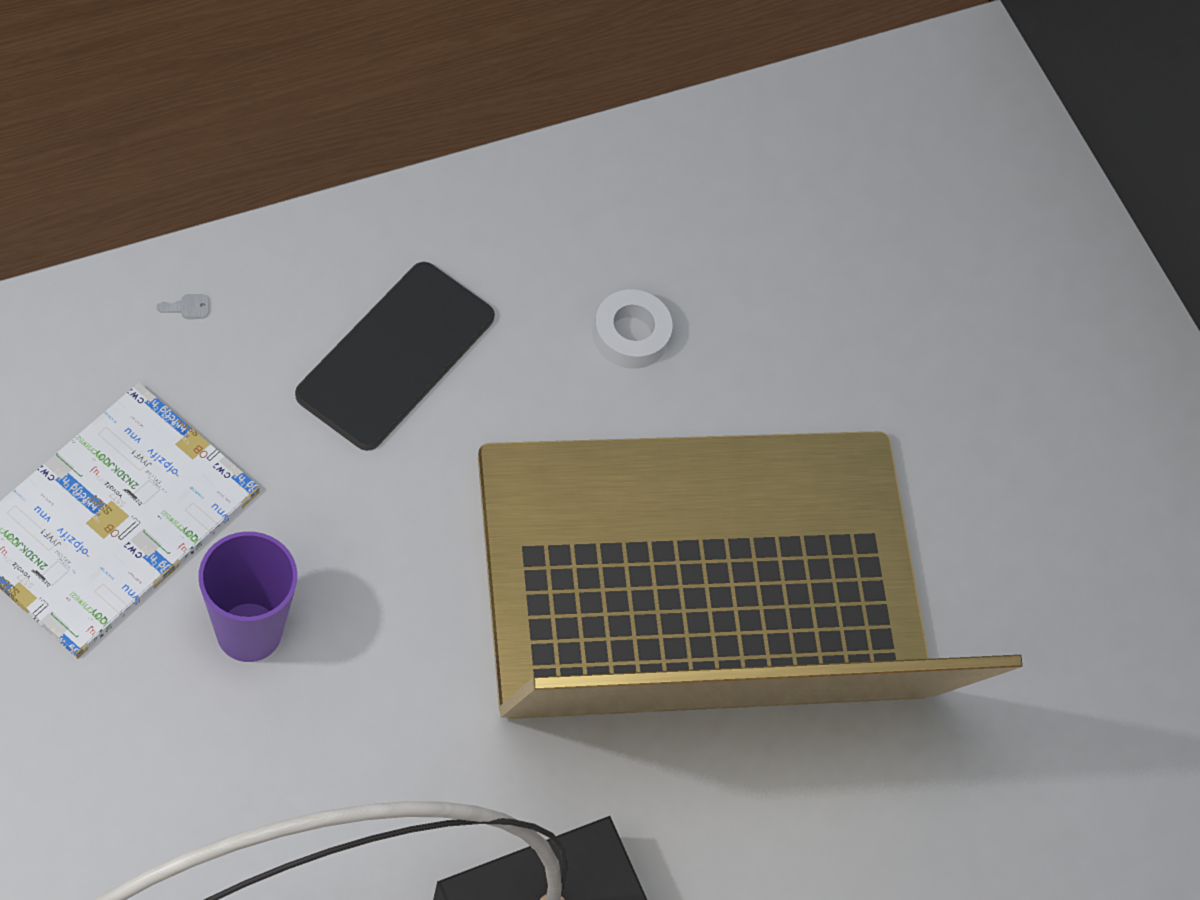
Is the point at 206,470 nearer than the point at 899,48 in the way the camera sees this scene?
Yes

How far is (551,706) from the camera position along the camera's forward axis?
152.9 centimetres

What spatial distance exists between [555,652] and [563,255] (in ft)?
1.111

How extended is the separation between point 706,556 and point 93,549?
1.435 ft

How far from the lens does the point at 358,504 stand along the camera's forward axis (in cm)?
166.3

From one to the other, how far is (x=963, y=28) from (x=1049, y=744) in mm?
640

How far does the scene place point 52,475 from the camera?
1.631 m

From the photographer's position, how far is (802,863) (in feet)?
5.186

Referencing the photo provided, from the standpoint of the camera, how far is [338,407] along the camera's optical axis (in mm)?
1688

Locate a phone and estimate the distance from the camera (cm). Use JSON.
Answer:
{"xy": [394, 356], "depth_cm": 171.3}

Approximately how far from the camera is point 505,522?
65.27 inches

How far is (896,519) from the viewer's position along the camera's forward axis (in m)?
1.700

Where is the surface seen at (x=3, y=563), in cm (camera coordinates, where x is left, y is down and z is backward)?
(41.6, 7.9, -159.5)

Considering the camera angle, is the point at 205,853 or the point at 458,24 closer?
the point at 205,853

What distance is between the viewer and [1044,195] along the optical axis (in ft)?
6.132

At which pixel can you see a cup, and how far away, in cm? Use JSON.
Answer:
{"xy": [248, 590], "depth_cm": 159.6}

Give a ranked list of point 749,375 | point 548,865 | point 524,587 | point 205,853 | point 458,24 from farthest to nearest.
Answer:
point 458,24 → point 749,375 → point 524,587 → point 548,865 → point 205,853

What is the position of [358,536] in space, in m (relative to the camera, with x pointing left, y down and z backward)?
(0.174, 0.062, -1.651)

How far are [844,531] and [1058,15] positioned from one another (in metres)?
0.498
